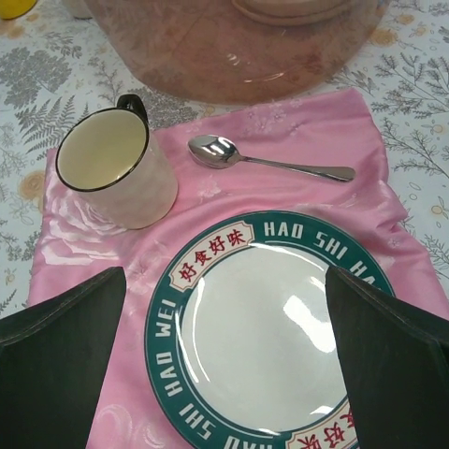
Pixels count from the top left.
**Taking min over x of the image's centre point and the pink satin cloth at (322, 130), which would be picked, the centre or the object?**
the centre

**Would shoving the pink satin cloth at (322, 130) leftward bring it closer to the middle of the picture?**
yes

